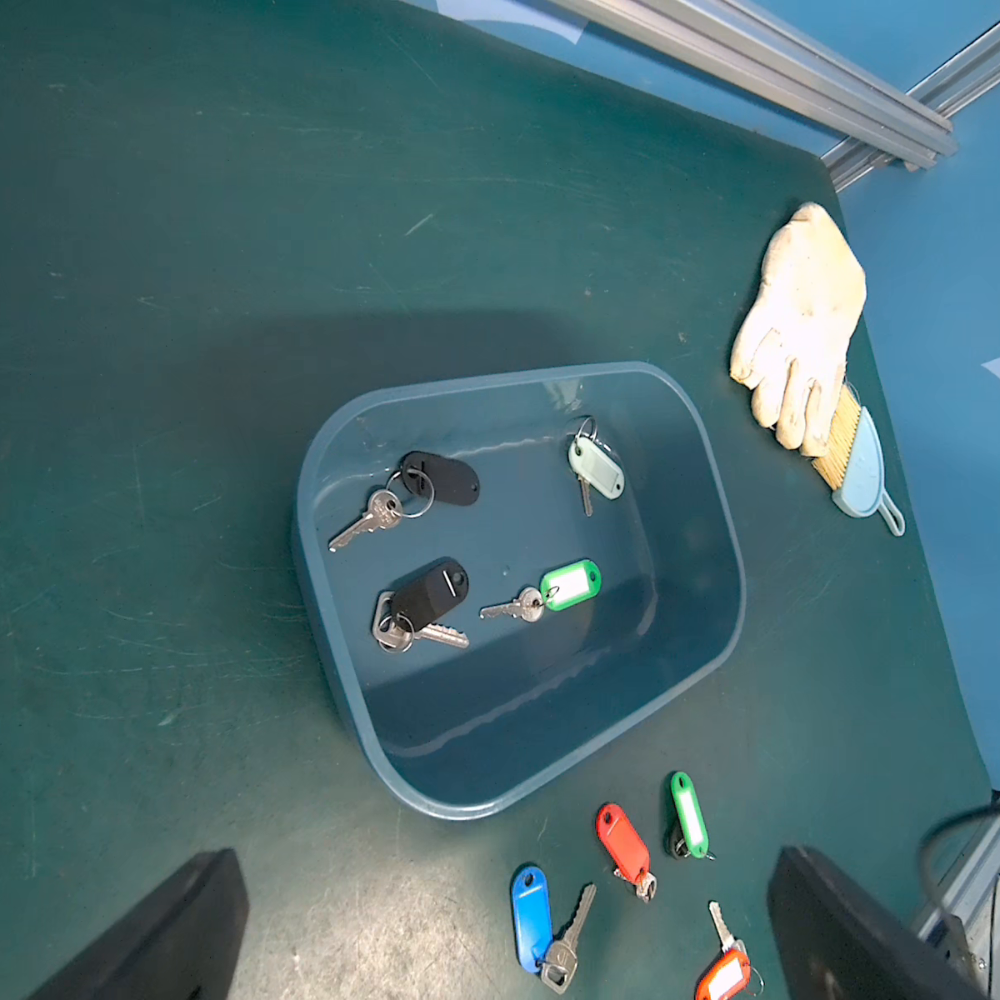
The black-tagged key near <453, 477> sits on which side of the fingers, left or right? Reply in plain English.
=> The answer is left.
How far is the black-tagged key near <453, 477> in front of your fingers, counting only the direction they point? Roughly is fine. Reply in plain English.
=> About 219 mm, forward only.
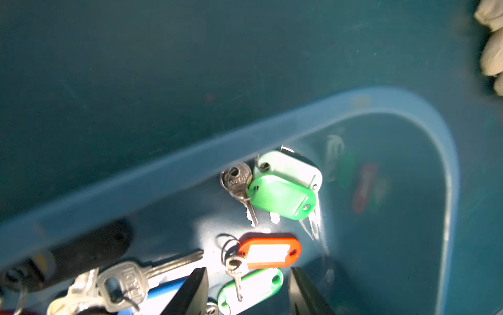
The green-tagged key near <276, 195> sits on which side of the fingers, left or right? Reply in plain English.
=> The answer is right.
How far is the green-tagged key near <276, 195> in front of your fingers, counting only the direction they point? Roughly is fine. Reply in plain English.
=> About 26 mm, forward only.
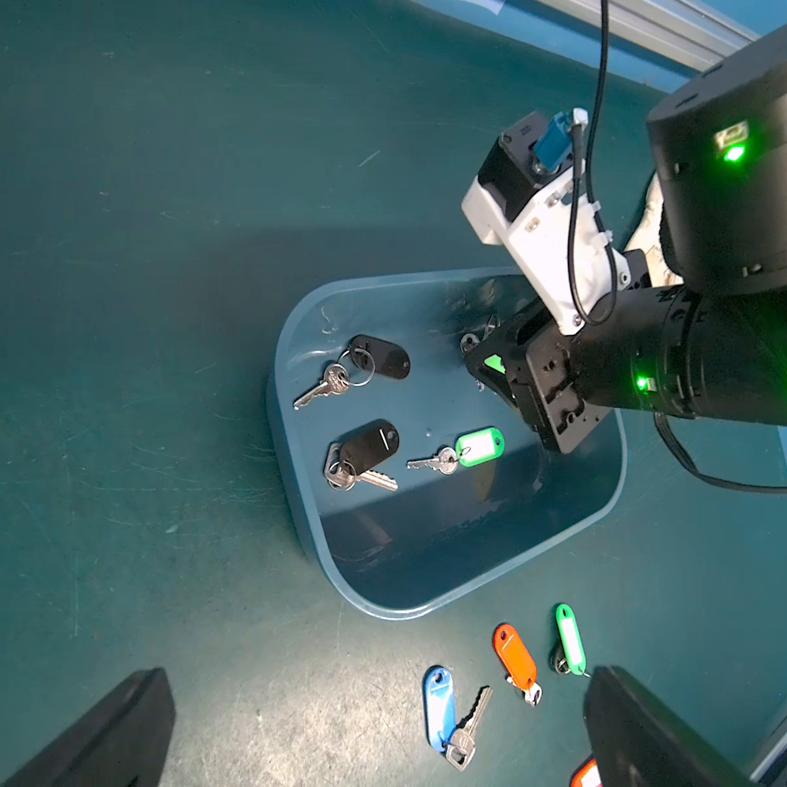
The green-tagged key near <481, 446> sits on which side of the fingers, left or right? Reply in plain English.
=> The answer is right.
How far is the green-tagged key near <481, 446> in front of your fingers, counting only the direction they point? Roughly is fine. Reply in plain English.
=> About 220 mm, forward only.
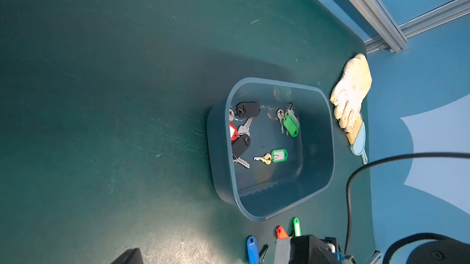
The black-tagged key near <247, 109> sits on which side of the fingers, left or right? Reply in plain English.
=> The answer is right.
How far is the green-tagged key near <279, 154> in front of your fingers, counting only the direction they point? Roughly is fine. Reply in plain English.
=> About 224 mm, forward only.
